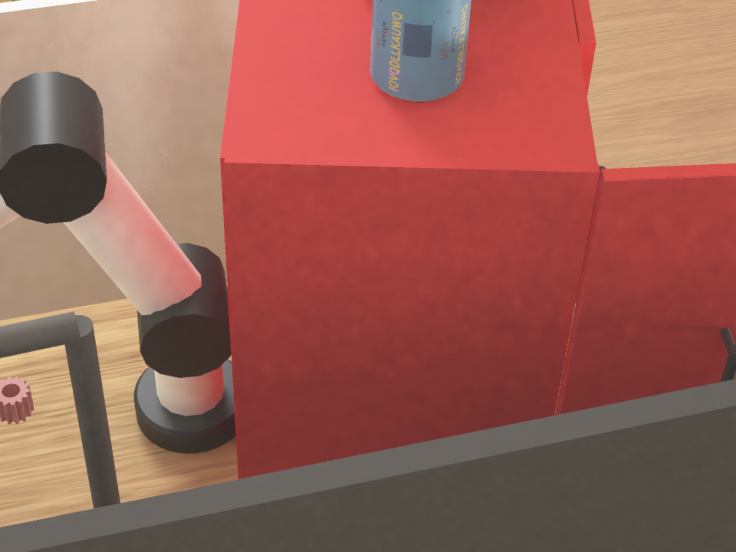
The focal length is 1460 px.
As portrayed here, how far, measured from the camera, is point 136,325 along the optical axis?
162.9 cm

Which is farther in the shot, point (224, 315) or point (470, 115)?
point (224, 315)

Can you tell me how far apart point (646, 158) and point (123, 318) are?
1507 millimetres

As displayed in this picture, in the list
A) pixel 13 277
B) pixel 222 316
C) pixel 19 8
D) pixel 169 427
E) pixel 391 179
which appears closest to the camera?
pixel 391 179

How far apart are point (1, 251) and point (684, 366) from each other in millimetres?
1121

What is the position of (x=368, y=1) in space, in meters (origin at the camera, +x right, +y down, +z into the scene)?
(0.000, -0.232, 1.227)

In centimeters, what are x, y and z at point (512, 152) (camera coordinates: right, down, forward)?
(10.8, -9.2, 109.3)

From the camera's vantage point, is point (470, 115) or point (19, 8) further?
point (19, 8)

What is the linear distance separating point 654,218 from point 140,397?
630mm

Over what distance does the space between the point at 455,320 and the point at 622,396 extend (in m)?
0.174

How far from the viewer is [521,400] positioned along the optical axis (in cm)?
126.4

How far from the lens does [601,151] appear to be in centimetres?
287.7

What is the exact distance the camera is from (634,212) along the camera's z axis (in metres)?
1.100

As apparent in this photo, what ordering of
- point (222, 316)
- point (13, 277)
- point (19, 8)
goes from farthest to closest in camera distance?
point (13, 277), point (19, 8), point (222, 316)

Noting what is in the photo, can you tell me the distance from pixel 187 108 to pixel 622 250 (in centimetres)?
95.0

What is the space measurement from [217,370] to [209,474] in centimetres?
10.7

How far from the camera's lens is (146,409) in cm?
149.9

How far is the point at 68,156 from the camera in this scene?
1.212m

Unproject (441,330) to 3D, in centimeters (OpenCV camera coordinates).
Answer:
(6.0, 4.5, 120.2)

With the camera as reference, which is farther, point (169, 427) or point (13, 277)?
point (13, 277)

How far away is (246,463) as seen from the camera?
133.0 centimetres

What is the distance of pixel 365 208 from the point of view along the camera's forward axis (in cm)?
110.6

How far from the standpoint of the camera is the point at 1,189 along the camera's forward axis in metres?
1.225
